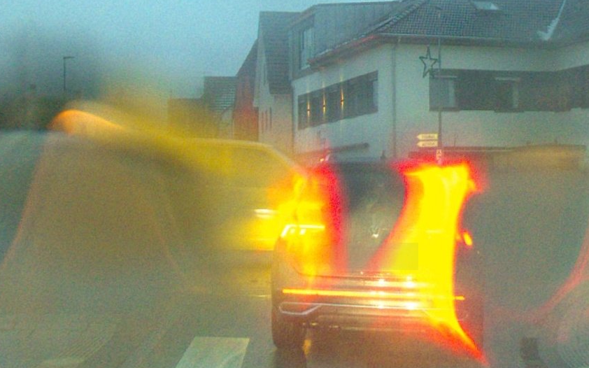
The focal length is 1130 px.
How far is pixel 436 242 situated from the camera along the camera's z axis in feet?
29.0

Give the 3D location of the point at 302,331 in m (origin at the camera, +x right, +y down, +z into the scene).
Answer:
(0.07, 1.10, 8.88)

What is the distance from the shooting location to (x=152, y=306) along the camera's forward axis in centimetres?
1170

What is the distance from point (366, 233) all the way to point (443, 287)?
0.73 metres

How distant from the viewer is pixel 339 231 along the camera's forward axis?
892 cm

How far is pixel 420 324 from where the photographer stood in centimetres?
875

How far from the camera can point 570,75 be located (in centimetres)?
4859

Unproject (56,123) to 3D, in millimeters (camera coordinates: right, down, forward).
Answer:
(-2663, -644, 12797)

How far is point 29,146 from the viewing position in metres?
12.4

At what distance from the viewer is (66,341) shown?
1005 cm

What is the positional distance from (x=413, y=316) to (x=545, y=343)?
2368 millimetres

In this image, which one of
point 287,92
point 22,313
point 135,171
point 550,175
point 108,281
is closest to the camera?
point 22,313

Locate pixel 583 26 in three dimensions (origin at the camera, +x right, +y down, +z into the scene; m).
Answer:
(12.14, -6.32, 46.84)

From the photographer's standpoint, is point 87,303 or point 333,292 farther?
point 87,303

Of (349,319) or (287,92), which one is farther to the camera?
(287,92)

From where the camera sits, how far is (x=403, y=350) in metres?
8.84

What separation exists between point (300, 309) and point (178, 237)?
8.89 metres

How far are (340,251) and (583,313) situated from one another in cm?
402

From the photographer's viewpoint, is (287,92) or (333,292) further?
(287,92)

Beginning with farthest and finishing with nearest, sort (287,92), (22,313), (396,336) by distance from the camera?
(287,92) > (22,313) > (396,336)

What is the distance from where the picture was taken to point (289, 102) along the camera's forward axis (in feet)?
219

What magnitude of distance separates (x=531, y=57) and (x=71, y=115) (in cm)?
3905

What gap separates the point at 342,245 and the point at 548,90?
1655 inches
